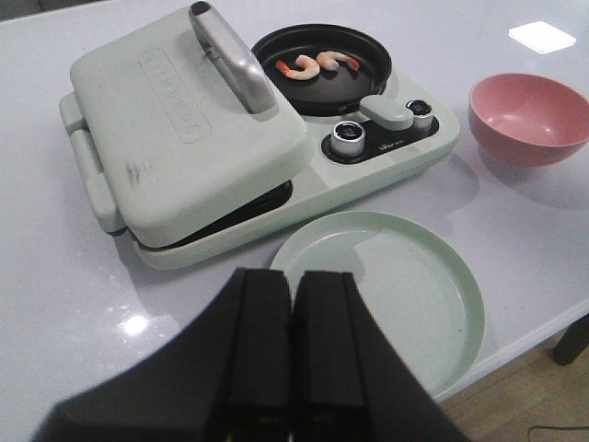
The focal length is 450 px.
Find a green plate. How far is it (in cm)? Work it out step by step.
Pixel: (418, 287)
Edges: (310, 223), (479, 349)
Size in the image = √((479 − 310)² + (349 − 223)²) = 211 px
True size ≈ 17.8 cm
Distance from the camera = focal length × true size ÷ size in the image = 450 × 17.8 ÷ 211 = 38.0 cm
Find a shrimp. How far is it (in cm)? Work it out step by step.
Pixel: (328, 59)
Edges: (317, 60), (357, 60)
Size in the image = 357 − 317 = 40 px
True size ≈ 5.0 cm
Distance from the camera = focal length × true size ÷ size in the image = 450 × 5.0 ÷ 40 = 56.2 cm
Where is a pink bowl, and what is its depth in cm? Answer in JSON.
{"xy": [528, 119], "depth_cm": 55.9}
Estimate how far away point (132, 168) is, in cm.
36.9
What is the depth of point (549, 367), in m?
1.180
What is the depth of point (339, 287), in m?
0.106
